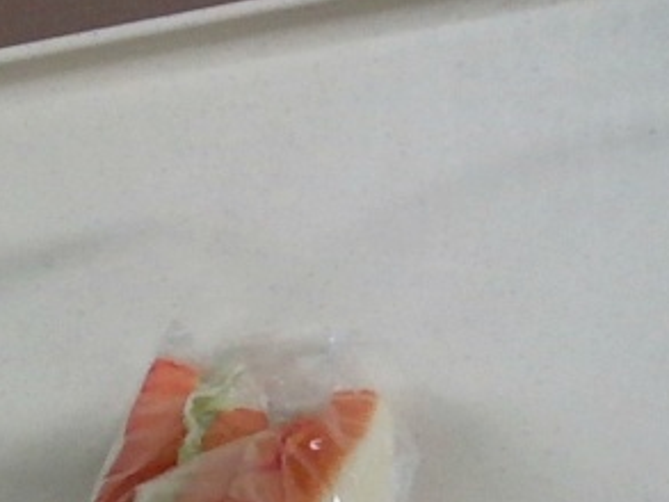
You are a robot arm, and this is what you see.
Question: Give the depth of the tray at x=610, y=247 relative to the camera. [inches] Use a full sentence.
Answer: The tray at x=610, y=247 has a depth from the camera of 8.0 in.

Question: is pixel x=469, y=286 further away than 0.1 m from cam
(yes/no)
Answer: Yes

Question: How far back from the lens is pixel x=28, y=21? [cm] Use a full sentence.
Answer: The distance from the camera to pixel x=28, y=21 is 21.5 cm.

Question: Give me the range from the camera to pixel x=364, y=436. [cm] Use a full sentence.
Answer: Relative to the camera, pixel x=364, y=436 sits at a depth of 18.0 cm.

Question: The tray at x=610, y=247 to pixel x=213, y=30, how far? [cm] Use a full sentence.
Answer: The tray at x=610, y=247 and pixel x=213, y=30 sit about 10.2 cm from each other.

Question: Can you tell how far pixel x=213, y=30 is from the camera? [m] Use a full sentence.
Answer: From the lens, pixel x=213, y=30 is about 0.209 m away.

